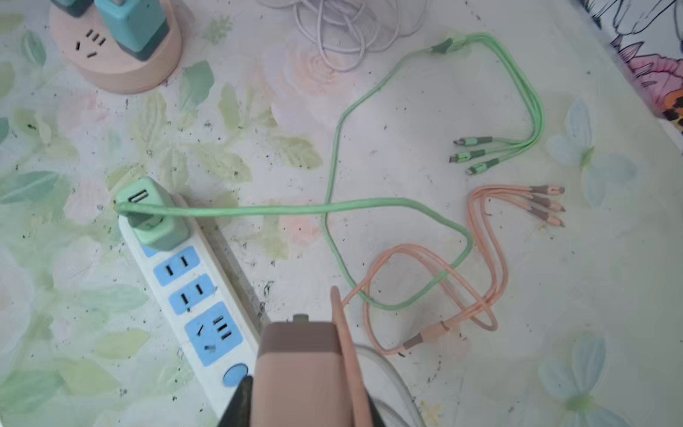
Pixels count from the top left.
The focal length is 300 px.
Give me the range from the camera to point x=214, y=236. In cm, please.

Around 26.0 centimeters.

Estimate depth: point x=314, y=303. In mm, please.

About 272 millimeters.

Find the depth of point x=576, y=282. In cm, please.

34.8 centimeters, roughly.

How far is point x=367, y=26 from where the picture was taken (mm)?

343 millimeters, roughly.

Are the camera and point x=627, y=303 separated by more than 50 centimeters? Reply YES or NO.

NO

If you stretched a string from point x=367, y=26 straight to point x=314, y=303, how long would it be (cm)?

It comes to 28.4 centimeters.

